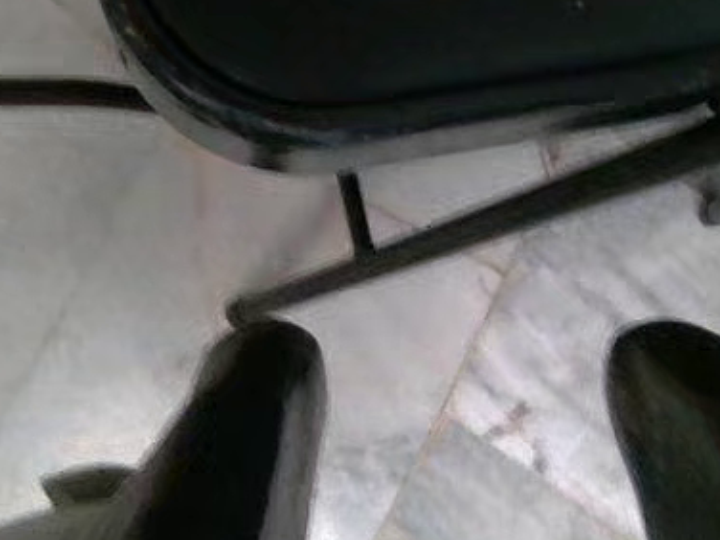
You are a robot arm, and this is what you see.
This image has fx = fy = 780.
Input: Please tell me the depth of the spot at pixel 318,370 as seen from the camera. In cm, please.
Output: 10.6cm
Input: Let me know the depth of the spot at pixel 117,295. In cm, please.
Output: 63.5cm
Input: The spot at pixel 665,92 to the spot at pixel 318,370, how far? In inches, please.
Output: 8.7in
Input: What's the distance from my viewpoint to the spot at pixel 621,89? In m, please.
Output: 0.269m
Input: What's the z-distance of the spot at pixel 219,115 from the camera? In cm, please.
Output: 25.6cm
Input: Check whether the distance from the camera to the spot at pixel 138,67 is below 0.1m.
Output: nope
